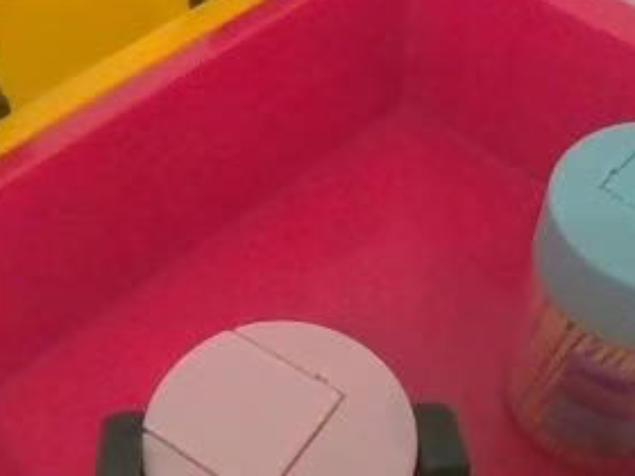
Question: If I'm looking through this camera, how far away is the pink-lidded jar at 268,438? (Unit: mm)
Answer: 157

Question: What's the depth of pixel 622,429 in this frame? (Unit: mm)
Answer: 216

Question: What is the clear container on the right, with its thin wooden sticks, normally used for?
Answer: It is normally used for storing and dispensing toothpicks.

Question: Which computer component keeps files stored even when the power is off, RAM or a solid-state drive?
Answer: A solid-state drive

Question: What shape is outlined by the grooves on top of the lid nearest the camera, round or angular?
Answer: Angular

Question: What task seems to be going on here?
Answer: The gripper seems to be picking up or putting down a round-lidded container in a bin.

